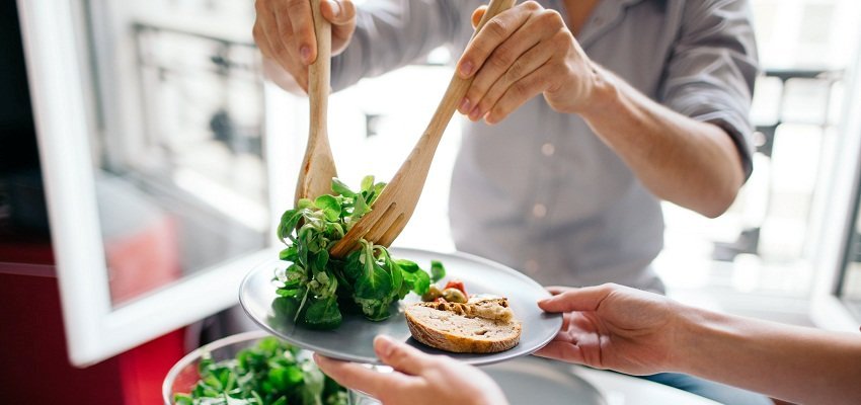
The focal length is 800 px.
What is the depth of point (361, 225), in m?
0.678
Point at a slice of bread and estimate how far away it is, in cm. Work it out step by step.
Position in the image: (463, 326)
Edge pixels: (406, 321), (520, 331)
Span in pixels = √((520 - 406)² + (331 - 321)²) = 114 px
True span ≈ 9.6 cm
Distance from the camera = focal length × true span / span in pixels = 800 × 9.6 / 114 = 67.4 cm
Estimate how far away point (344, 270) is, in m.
0.672
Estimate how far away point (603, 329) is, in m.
0.839
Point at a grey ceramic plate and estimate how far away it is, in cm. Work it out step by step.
Position in the image: (397, 327)
Edge pixels: (248, 315), (558, 315)
Span in pixels = 558 - 248 = 310 px
True span ≈ 26.7 cm
Distance from the camera = focal length × true span / span in pixels = 800 × 26.7 / 310 = 68.9 cm
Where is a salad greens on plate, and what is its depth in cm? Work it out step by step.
Position in the image: (345, 275)
Edge pixels: (281, 223), (398, 300)
Span in pixels = √((398 - 281)² + (300 - 223)²) = 140 px
True span ≈ 11.7 cm
Distance from the camera = focal length × true span / span in pixels = 800 × 11.7 / 140 = 66.9 cm
